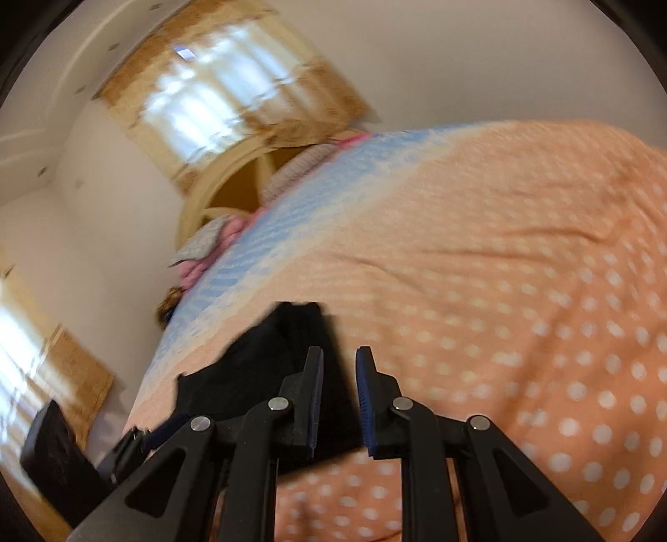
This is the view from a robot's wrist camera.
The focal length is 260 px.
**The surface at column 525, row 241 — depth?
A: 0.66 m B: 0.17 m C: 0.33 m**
B

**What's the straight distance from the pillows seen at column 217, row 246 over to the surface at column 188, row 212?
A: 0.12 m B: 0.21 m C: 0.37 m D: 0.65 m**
D

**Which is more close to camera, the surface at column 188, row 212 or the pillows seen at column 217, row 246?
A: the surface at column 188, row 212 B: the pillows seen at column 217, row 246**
B

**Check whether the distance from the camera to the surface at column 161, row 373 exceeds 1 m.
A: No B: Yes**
A

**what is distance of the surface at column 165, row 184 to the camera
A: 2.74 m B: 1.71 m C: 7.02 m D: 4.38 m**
B

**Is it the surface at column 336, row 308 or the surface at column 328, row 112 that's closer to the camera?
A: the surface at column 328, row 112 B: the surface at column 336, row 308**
B

